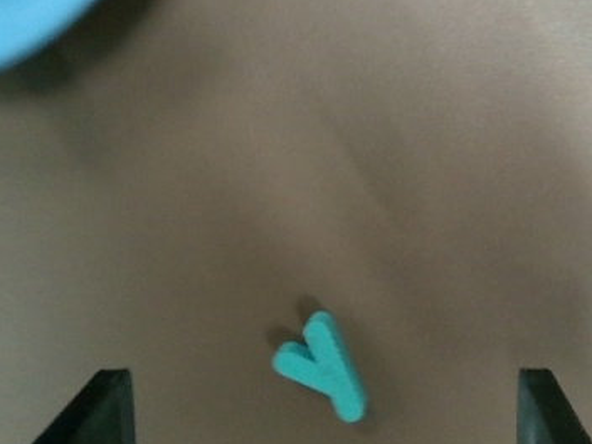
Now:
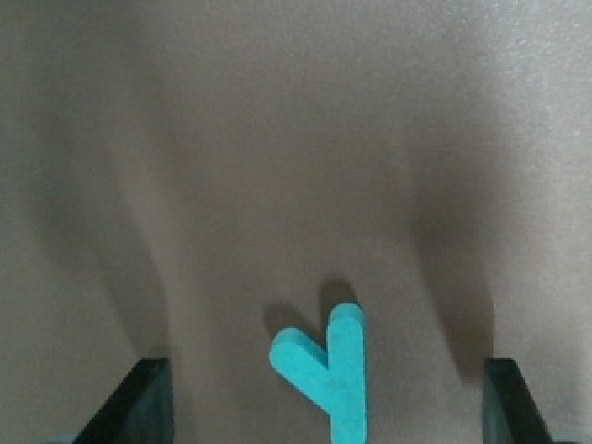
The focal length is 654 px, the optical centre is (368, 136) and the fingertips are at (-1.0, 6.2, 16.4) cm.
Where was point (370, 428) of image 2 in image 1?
[368, 398]
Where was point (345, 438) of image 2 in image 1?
[348, 410]
